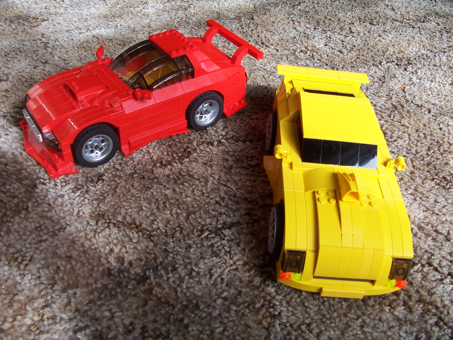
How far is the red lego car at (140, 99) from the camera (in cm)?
47.1
